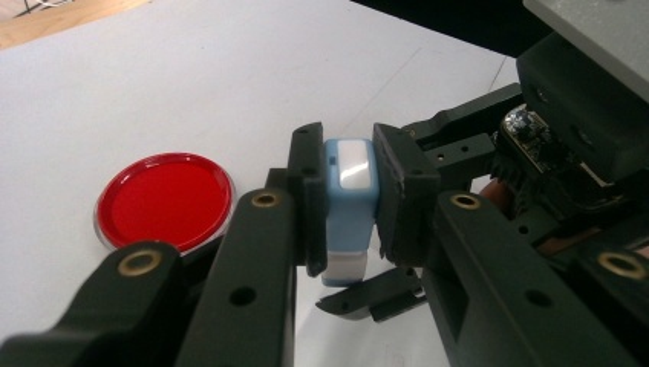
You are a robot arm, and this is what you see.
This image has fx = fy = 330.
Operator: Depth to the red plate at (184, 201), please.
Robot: 20.1 cm
